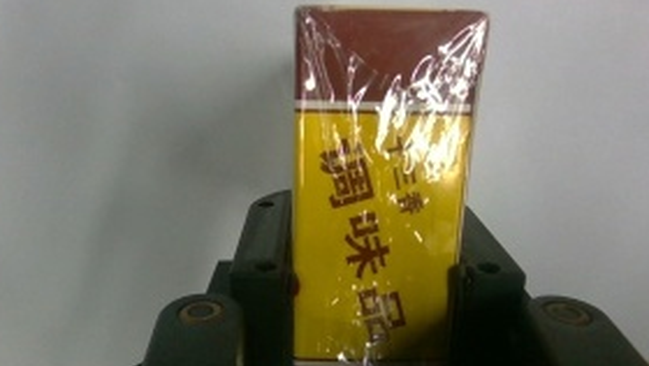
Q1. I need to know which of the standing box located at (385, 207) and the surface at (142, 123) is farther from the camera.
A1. The surface at (142, 123)

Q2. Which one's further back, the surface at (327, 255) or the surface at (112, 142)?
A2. The surface at (112, 142)

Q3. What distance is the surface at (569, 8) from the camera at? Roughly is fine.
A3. Around 0.19 m

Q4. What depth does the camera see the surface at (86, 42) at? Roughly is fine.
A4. Around 0.18 m

